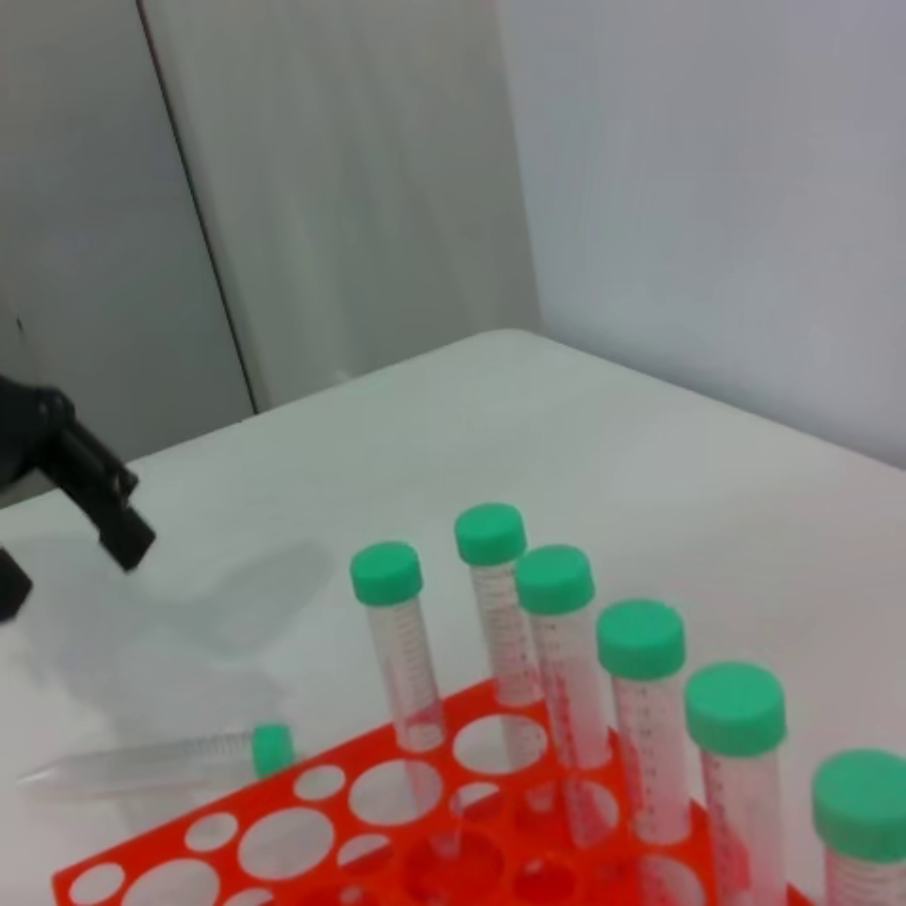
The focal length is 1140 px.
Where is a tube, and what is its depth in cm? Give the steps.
Pixel: (151, 765)
Edges: (28, 789), (293, 749)
Span in pixels = sqrt((293 - 28)^2 + (789 - 749)^2) = 268 px
Physical span: about 11.6 cm
Distance from the camera = focal length * physical span / span in pixels = 1140 * 11.6 / 268 = 49.3 cm
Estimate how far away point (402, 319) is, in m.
1.377
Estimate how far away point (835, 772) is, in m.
0.224
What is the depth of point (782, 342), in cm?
60.8
